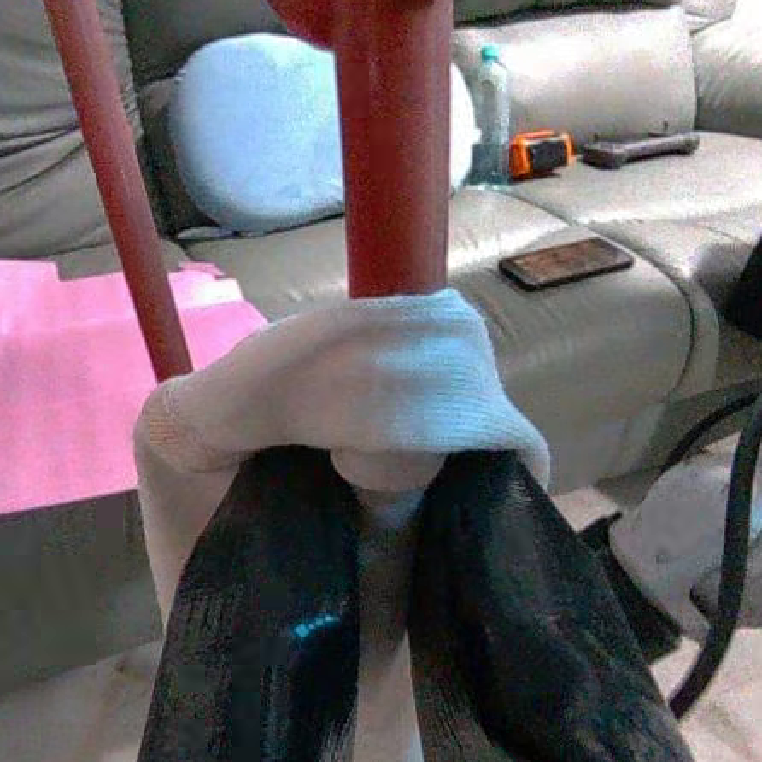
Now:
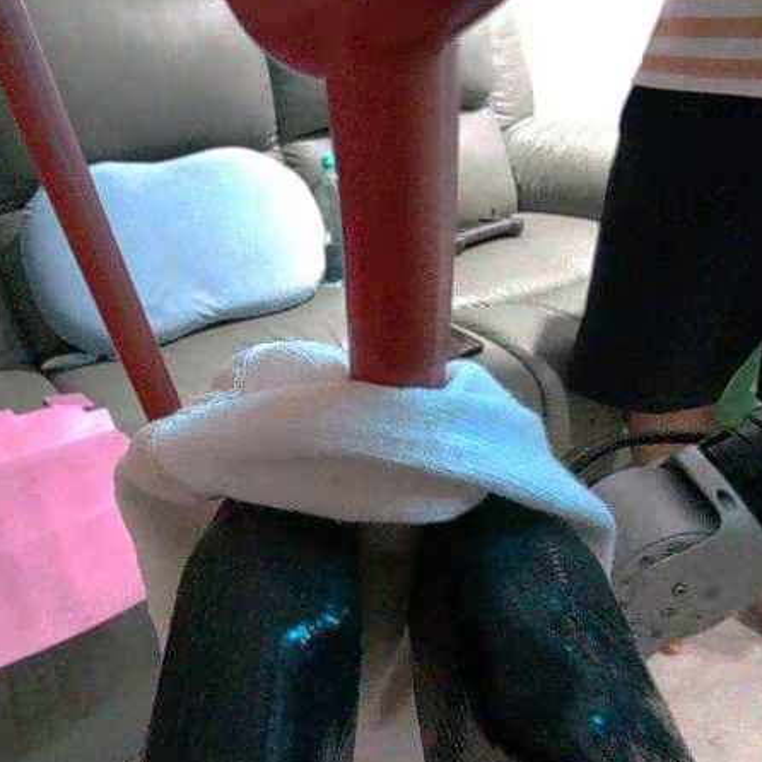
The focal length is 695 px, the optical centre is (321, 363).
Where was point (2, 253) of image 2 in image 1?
[150, 121]
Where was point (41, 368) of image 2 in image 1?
[177, 237]
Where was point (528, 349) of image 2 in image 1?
[685, 271]
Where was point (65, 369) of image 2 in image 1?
[200, 241]
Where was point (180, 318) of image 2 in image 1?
[315, 202]
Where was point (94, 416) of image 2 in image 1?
[224, 285]
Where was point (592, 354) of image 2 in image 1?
[760, 281]
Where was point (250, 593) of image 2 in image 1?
on the gripper
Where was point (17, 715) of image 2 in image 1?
[131, 542]
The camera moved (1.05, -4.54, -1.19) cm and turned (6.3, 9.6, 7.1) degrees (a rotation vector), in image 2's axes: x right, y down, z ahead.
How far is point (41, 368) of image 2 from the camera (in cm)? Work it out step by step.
Match in image 1: (177, 237)
Lens distortion: small
Corrected for the turn = (177, 237) rotated by (-6.3, -9.6, -7.1) degrees = (42, 337)
Shift in y = 337 − 368 = -31 px
Pixels from centre = 337 − 363 = -26 px
Depth = (focal length × move down − pixels from centre × move ahead) / shift = (695 × (-4.54) − (-26) × (-1.19)) / (-31) = (-3155.3 − 30.94) / (-31) = -3186.24 / (-31) = 102.8 cm
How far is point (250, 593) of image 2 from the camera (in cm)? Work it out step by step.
Match in image 1: it moves with the camera, so can't triangulate
Depth by eye ≈ 5.7 cm
